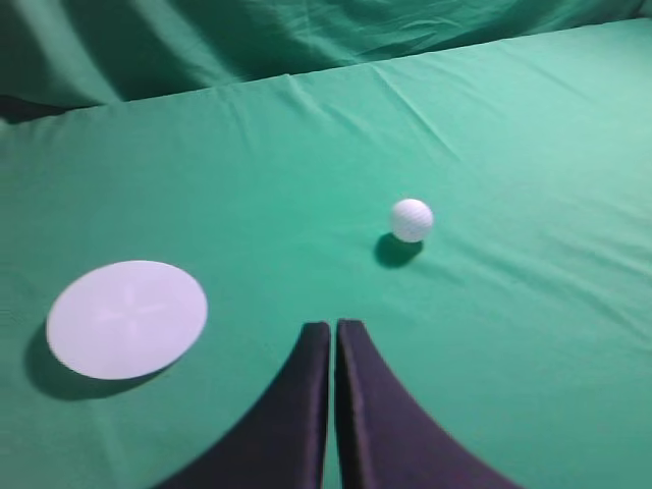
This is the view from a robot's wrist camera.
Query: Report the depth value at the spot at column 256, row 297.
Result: Measured from the camera, the spot at column 256, row 297 is 0.423 meters away.
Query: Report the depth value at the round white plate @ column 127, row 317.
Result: Measured from the camera, the round white plate @ column 127, row 317 is 0.403 meters away.
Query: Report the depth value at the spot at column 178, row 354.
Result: Measured from the camera, the spot at column 178, row 354 is 0.377 meters away.
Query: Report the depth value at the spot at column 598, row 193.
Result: Measured from the camera, the spot at column 598, row 193 is 0.518 meters away.
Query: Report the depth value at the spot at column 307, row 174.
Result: Measured from the camera, the spot at column 307, row 174 is 0.561 meters away.
